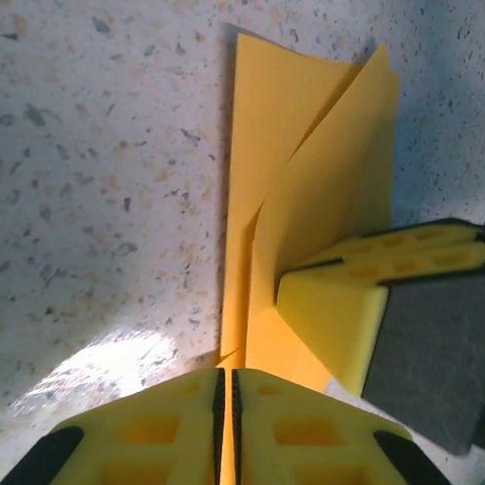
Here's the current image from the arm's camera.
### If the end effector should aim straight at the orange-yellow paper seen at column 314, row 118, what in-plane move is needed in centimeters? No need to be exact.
right by 3 cm, up by 5 cm

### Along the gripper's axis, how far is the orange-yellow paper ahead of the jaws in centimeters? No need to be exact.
7 cm

